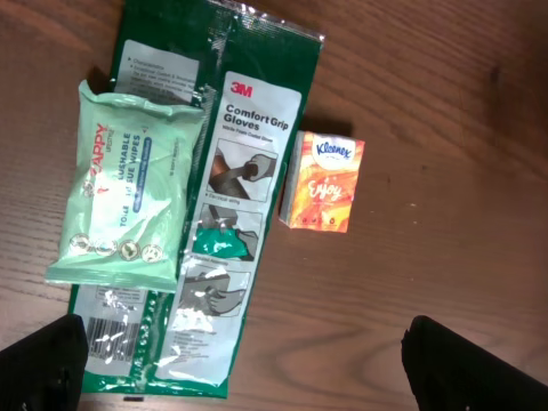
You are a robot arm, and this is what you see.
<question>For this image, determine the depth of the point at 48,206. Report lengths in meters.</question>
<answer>0.241 meters</answer>
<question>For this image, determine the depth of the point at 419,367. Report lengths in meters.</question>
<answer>0.090 meters</answer>
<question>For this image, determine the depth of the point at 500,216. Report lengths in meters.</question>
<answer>0.396 meters</answer>
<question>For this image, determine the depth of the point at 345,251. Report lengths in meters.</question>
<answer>0.338 meters</answer>
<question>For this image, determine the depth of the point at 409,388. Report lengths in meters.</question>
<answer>0.408 meters</answer>
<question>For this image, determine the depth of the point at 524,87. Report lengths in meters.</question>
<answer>0.369 meters</answer>
